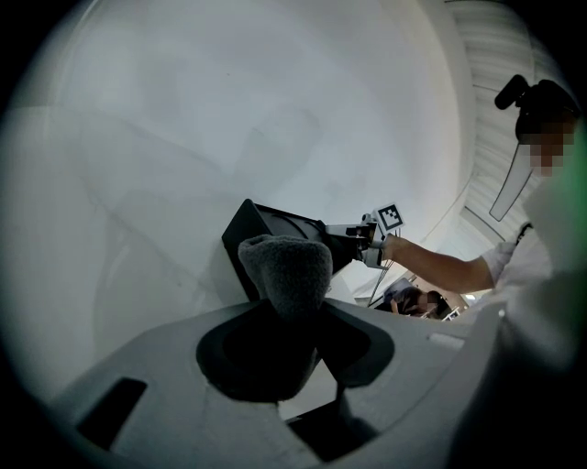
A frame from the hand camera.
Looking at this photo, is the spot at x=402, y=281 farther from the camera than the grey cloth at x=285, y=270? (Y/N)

Y

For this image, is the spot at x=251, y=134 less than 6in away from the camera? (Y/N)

N

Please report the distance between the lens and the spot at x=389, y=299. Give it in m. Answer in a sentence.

The distance between the lens and the spot at x=389, y=299 is 1.450m.

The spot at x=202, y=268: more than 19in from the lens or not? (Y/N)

N

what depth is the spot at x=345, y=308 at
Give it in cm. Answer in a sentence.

The spot at x=345, y=308 appears at a camera distance of 7.6cm.

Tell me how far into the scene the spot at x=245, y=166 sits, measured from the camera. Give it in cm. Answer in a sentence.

The range from the camera to the spot at x=245, y=166 is 41.9cm.

